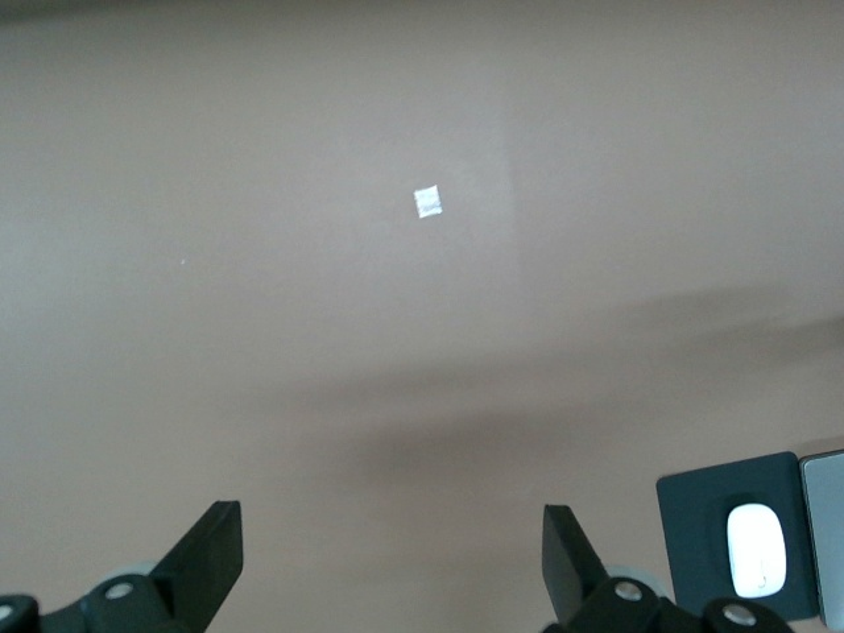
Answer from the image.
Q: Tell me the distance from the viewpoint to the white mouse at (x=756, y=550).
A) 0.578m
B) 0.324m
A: A)
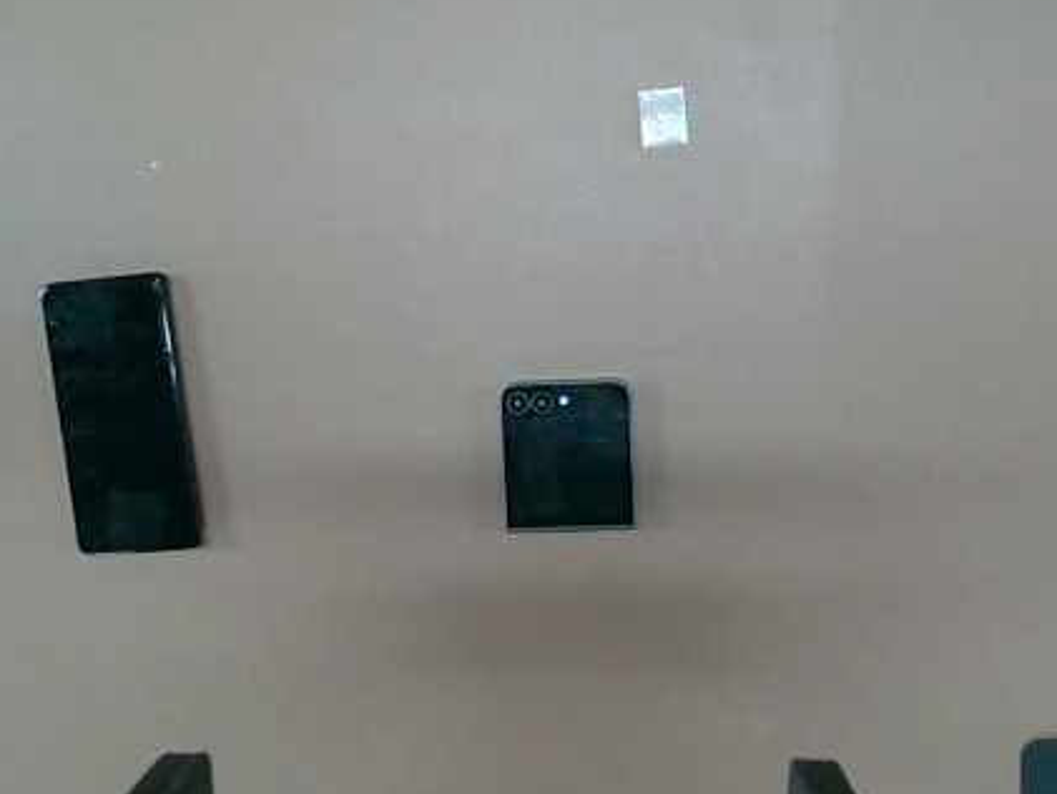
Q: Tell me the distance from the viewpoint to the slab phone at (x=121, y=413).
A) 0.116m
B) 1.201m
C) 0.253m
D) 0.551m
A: D)
